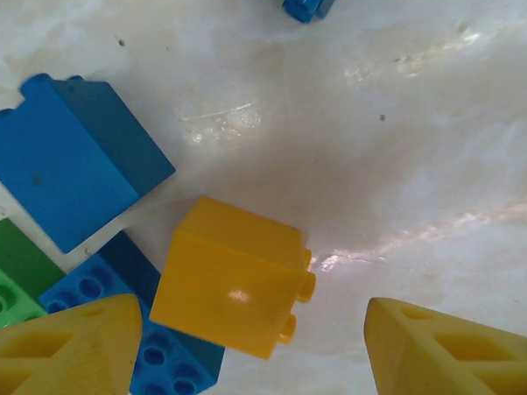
Is the blue lego @ 72,153 less than 40 mm from the gripper's fingertips? (yes/no)
Answer: No
How should I move, left or right, to get my gripper in line with the blue brick @ 169,368?
Answer: left
Straight-line distance, gripper fingertips to the yellow-orange lego @ 235,274? Use mm. Roughly is fine. Just the number.
Answer: 11
Along the direction of approach, how far does the blue brick @ 169,368 lie ahead of the tips? Use mm. Roughly is fine. Just the number.
Answer: 13
Wrist camera view: which way, up or down, to aim the gripper at the blue brick @ 169,368?
Answer: down
